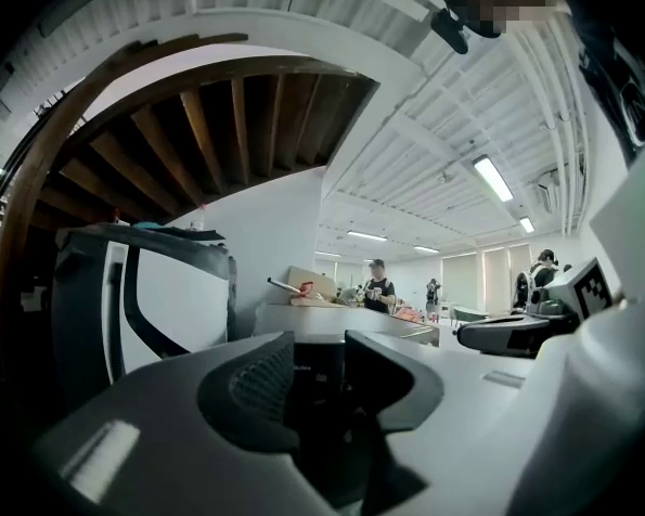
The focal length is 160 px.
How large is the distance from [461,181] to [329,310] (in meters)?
2.919

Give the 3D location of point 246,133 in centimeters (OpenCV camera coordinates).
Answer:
(-63.3, -103.1, 109.1)

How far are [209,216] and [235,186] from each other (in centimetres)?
42.6

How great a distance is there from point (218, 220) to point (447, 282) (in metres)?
6.322

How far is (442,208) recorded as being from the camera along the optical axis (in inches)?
116.71

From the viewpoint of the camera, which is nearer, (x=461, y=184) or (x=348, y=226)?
(x=461, y=184)

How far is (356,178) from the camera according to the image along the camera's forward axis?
249.5 centimetres

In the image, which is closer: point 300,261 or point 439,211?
point 300,261

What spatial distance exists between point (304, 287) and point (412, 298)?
5.352 metres

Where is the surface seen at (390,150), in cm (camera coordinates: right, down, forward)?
(87.8, -138.8, 178.0)

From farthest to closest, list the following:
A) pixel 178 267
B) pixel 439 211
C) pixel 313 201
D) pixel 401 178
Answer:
1. pixel 439 211
2. pixel 401 178
3. pixel 313 201
4. pixel 178 267

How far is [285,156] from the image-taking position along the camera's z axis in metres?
1.597

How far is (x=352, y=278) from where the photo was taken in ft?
19.459

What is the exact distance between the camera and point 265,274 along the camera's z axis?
1698mm

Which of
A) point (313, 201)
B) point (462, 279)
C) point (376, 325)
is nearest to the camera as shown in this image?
point (376, 325)

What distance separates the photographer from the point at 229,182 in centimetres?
156.7

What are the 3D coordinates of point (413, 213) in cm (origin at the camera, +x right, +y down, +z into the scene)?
(209.1, -103.0, 339.5)

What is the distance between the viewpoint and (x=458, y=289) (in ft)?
14.555

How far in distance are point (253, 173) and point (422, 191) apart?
2744 millimetres

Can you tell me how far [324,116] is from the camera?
1.193 metres

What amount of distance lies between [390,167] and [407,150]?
0.396 meters

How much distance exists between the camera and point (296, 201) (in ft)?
6.236

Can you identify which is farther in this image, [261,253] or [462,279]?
[462,279]
